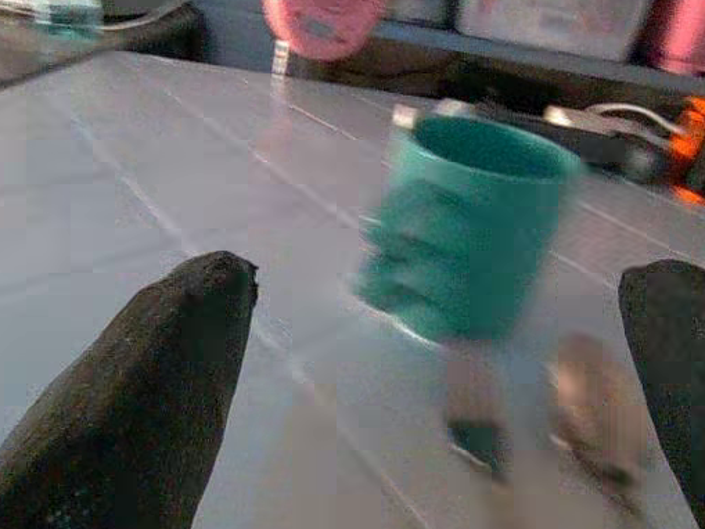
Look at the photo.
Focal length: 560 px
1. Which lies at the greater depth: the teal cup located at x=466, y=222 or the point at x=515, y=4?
the point at x=515, y=4
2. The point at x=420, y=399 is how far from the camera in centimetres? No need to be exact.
23 cm
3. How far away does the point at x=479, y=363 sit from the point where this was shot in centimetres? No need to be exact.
25 cm
